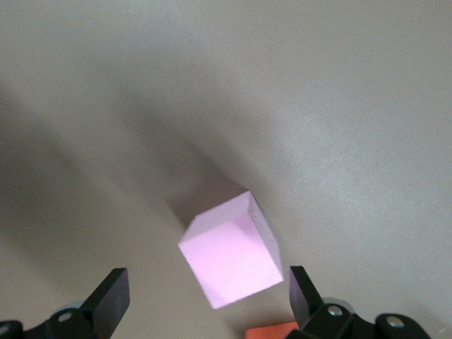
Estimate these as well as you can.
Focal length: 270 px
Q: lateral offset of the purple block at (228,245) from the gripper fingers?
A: right 1.2 centimeters
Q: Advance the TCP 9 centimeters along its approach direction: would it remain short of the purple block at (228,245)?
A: no
